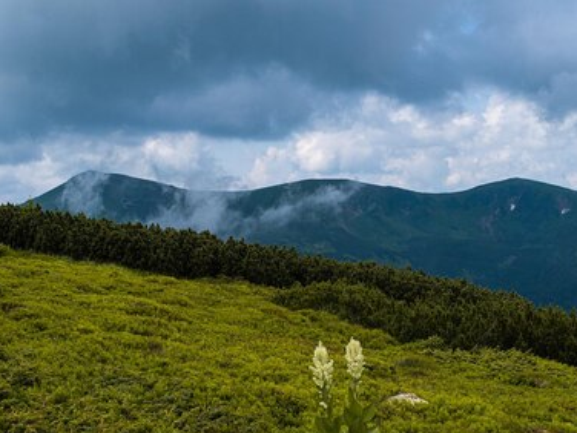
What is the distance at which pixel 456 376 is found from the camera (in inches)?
706

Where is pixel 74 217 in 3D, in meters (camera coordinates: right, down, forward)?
(-11.66, 0.07, 33.22)

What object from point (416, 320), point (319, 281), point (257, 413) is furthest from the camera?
point (319, 281)

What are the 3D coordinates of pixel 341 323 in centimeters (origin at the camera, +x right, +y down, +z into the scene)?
(204, 410, 2307)

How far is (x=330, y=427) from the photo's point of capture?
29.5 ft

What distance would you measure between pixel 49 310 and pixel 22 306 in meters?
0.82

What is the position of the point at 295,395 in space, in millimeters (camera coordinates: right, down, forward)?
(151, 3798, 12765)

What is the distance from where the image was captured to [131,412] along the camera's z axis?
10.7m

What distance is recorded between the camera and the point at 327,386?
356 inches

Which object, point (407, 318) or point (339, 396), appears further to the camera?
point (407, 318)

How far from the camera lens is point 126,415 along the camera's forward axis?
10.6 m

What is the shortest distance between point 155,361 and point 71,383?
2.62 meters

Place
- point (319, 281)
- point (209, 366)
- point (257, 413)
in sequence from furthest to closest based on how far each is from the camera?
point (319, 281), point (209, 366), point (257, 413)

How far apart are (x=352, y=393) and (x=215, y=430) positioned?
96.1 inches

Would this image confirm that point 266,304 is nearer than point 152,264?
Yes

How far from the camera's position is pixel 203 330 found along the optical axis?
18411mm

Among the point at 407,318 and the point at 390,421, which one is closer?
the point at 390,421

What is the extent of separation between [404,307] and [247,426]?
15402 millimetres

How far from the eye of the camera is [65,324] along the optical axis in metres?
16.1

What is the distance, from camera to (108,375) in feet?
41.2

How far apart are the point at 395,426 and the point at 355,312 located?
42.8ft

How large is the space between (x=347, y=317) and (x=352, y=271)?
19.4 feet

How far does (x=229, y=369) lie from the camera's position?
14.4m
